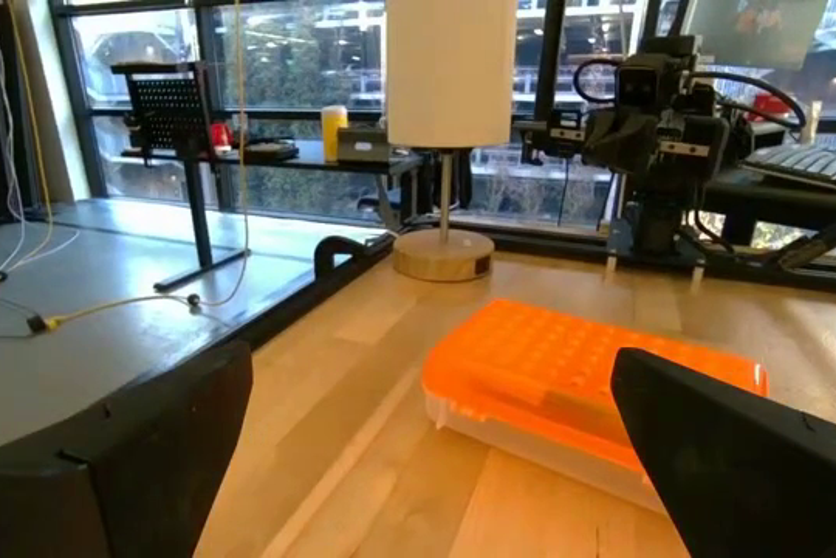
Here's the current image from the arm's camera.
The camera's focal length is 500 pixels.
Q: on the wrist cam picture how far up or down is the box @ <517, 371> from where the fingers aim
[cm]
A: 11.8 cm down
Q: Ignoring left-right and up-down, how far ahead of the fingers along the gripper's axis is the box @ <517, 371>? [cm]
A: 20.6 cm
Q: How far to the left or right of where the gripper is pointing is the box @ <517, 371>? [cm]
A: 7.7 cm right
